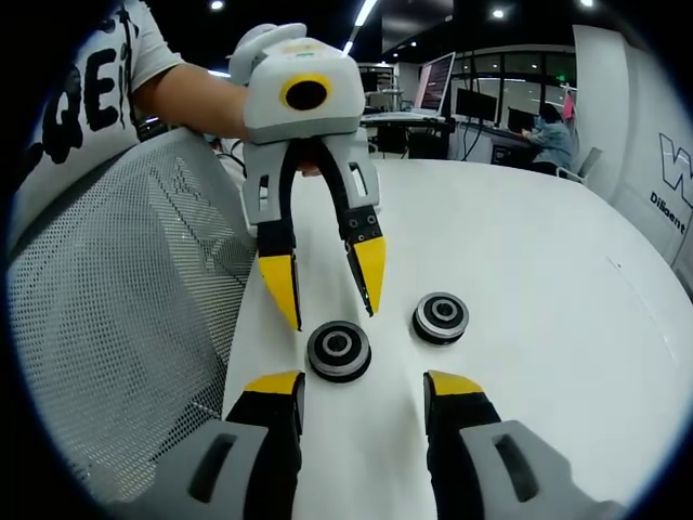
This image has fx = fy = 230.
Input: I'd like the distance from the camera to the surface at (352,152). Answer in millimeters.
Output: Close to 142 mm.
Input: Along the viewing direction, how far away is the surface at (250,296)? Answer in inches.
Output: Roughly 8.0 in.
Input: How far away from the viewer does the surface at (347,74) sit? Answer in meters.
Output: About 0.093 m.
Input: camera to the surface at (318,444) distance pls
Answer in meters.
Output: Approximately 0.106 m.
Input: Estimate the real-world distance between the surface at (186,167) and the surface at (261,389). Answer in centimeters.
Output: ~25.8 cm
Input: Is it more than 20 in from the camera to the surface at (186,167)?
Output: no
